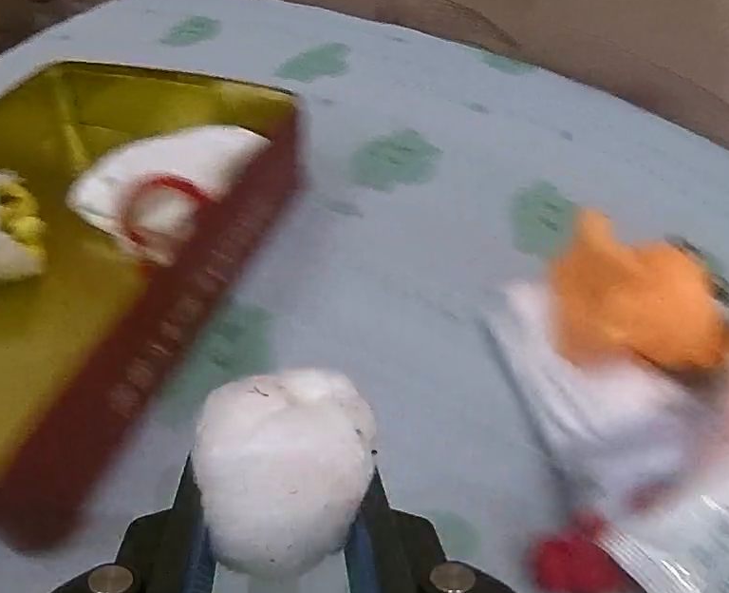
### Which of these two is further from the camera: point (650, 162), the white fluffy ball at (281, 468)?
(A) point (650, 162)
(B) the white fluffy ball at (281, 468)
A

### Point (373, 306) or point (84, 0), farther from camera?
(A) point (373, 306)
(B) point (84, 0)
B

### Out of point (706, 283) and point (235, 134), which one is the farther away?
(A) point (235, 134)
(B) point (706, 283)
A

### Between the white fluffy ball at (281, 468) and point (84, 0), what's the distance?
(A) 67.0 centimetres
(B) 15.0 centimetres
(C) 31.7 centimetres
A

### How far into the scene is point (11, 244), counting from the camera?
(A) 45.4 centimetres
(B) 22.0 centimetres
B

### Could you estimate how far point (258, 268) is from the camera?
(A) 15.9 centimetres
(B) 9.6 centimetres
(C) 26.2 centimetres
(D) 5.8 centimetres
C

